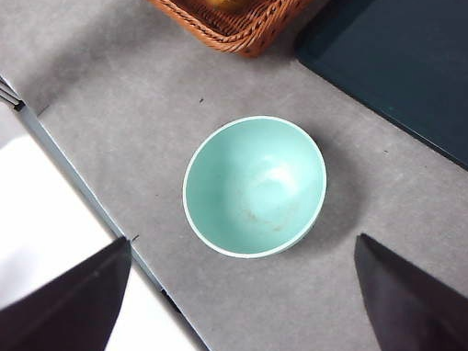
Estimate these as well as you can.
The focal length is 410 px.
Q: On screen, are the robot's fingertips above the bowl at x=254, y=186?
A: No.
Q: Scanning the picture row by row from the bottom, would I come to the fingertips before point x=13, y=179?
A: Yes.
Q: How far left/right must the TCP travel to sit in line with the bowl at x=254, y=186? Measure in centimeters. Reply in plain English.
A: The TCP must translate sideways to align with the bowl at x=254, y=186, by 1.0 cm to the right.
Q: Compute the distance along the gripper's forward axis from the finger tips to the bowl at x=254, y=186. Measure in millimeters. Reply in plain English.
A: Looking down the gripper's axis, the fingertips are behind the bowl at x=254, y=186 by 242 mm.
